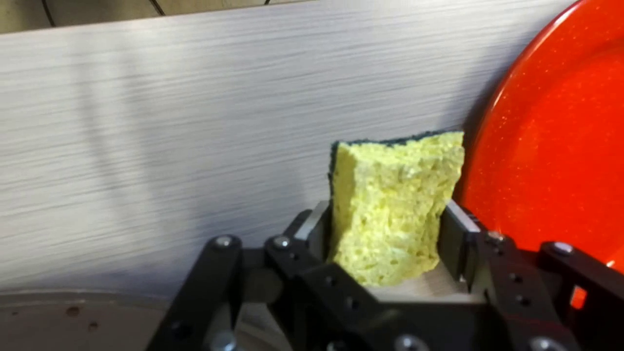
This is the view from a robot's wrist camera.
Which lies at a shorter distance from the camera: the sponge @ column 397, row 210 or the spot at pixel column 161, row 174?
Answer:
The sponge @ column 397, row 210
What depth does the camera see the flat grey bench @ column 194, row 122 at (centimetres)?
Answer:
18.0 cm
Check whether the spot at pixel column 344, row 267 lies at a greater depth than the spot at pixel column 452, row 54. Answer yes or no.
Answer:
No
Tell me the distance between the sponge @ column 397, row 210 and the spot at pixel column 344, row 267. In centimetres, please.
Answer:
4.8 cm
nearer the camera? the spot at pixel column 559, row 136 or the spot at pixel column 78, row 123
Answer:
The spot at pixel column 78, row 123
